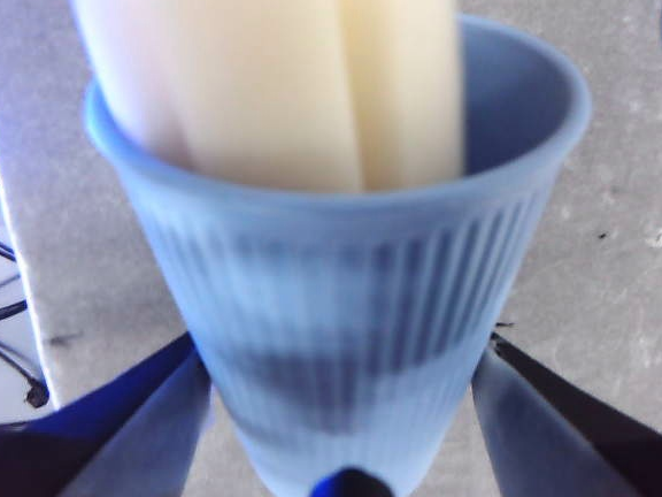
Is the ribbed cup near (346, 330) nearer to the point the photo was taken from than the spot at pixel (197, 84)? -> yes
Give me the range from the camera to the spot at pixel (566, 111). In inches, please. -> 3.6 inches
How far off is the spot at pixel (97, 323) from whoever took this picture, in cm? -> 18.1 centimetres
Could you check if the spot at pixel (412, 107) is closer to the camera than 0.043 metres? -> no
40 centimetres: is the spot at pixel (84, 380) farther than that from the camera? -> no
